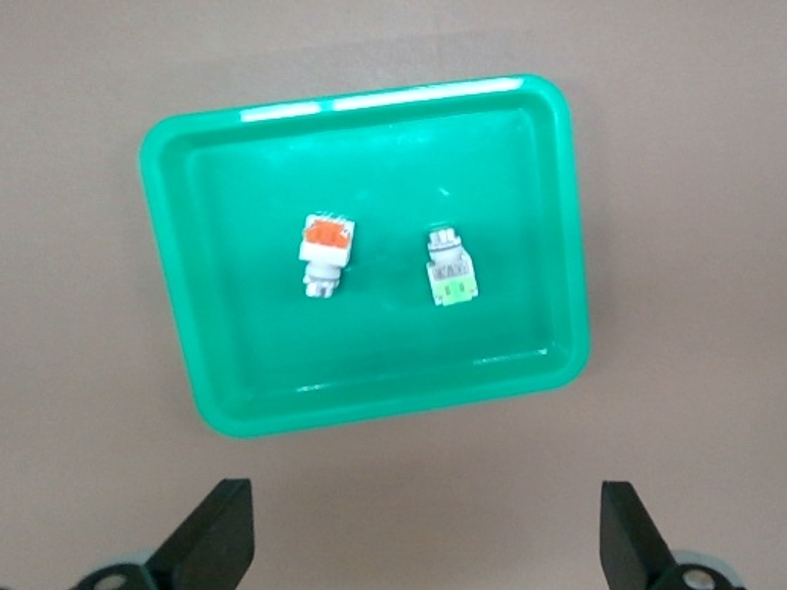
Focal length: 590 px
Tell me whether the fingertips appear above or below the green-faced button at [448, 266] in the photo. Below
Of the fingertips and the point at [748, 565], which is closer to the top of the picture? The fingertips
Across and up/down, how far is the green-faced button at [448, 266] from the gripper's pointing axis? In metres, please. 0.005 to the left, 0.038 up
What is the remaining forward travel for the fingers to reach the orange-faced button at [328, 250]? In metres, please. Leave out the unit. 0.305
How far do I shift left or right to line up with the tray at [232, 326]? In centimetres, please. 18.8 to the left
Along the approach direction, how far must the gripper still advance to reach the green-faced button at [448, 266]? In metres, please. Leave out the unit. 0.320
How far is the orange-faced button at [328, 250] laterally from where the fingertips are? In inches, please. 3.9 to the left
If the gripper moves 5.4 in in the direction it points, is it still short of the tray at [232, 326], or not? Yes
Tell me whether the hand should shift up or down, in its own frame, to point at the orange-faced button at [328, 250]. up
